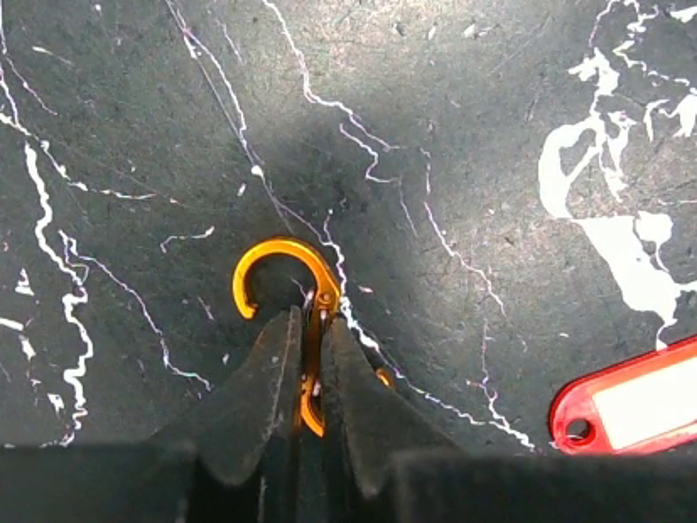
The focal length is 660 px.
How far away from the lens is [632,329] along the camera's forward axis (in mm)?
153

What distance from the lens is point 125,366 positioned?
15.5cm

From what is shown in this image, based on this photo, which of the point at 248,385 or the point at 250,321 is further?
the point at 250,321

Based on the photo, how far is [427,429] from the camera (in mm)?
84

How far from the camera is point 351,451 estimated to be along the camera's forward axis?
7.4 cm

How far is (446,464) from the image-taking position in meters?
0.03

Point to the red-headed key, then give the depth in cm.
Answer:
(637, 392), 15.4 cm

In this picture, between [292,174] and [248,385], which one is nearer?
[248,385]

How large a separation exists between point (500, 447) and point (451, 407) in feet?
0.05

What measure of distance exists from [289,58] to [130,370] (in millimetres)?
81

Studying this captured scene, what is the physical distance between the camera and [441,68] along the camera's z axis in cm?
14.1

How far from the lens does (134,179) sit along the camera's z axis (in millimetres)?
145

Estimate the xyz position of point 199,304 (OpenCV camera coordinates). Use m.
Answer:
(-0.034, 0.010, 0.151)

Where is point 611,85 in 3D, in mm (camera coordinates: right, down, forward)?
(56, -38, 142)

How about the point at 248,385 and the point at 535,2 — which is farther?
the point at 535,2

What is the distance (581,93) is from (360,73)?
4.7 centimetres

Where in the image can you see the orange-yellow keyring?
(282, 262)

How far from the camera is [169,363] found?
0.507ft
